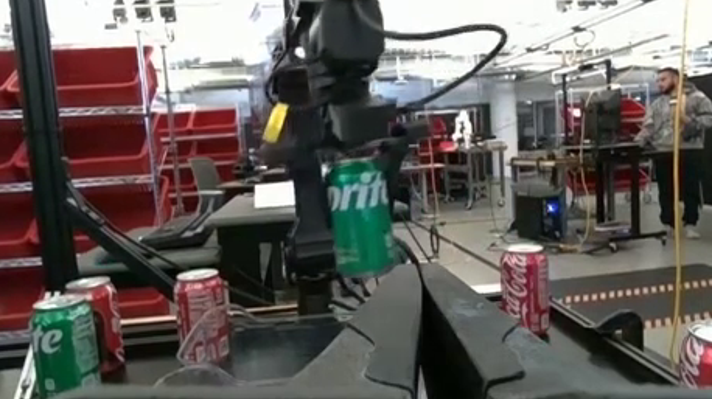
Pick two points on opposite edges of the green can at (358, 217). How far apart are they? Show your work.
Actual size ≈ 6.3 cm
Edge pixels: (332, 221), (391, 214)
Size in pixels = √((391 - 332)² + (221 - 214)²) = 59 px
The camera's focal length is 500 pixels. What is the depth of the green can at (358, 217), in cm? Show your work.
Distance from the camera = focal length × actual size / size in pixels = 500 × 6.3 / 59 = 53.4 cm
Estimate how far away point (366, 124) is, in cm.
48.0
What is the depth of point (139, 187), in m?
2.476
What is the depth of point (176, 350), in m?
0.758
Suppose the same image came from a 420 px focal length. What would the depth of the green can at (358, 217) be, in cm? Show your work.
Distance from the camera = focal length × actual size / size in pixels = 420 × 6.3 / 59 = 44.8 cm
